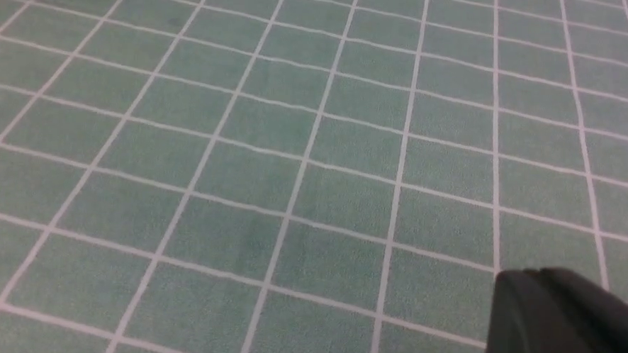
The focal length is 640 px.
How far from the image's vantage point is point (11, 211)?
0.276 m

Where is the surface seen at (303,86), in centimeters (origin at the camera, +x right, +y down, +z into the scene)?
(-0.6, -5.2, 36.9)

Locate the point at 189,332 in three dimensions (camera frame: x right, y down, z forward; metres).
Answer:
(-0.048, 0.060, 0.247)

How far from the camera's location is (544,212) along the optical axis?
0.322m

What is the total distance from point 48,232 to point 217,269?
74mm

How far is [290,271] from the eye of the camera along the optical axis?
0.275 metres

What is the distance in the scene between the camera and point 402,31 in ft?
1.399

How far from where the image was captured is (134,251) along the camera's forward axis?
270 millimetres

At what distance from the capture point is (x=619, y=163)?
0.358m

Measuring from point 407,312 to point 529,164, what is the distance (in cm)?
12.5

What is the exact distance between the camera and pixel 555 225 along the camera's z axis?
1.042ft

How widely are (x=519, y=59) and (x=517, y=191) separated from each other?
0.410 feet

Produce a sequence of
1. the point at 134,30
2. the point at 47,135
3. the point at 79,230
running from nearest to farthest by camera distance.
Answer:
the point at 79,230, the point at 47,135, the point at 134,30

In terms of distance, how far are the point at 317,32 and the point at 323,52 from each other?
22 mm

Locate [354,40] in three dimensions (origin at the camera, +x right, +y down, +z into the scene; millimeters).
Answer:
(26, -87, 410)

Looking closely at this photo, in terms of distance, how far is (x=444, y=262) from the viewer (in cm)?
29.1

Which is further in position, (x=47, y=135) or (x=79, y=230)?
(x=47, y=135)

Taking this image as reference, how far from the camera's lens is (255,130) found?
13.24 inches

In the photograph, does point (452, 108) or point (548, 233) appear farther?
point (452, 108)

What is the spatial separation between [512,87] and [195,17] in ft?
0.661

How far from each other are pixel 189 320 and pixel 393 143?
14.9 centimetres

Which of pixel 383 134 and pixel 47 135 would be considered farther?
pixel 383 134

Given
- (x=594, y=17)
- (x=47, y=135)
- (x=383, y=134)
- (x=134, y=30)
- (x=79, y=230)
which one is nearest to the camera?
(x=79, y=230)
